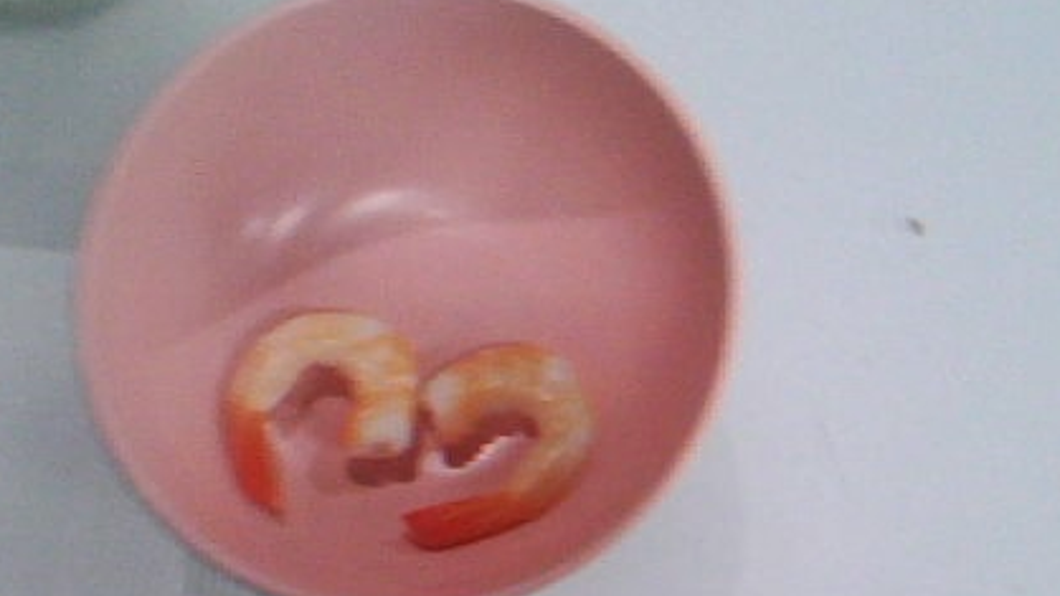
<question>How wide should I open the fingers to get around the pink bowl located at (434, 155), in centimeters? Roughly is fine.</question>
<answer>about 14 centimeters</answer>
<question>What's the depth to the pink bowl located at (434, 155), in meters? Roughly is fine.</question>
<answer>about 0.30 meters</answer>
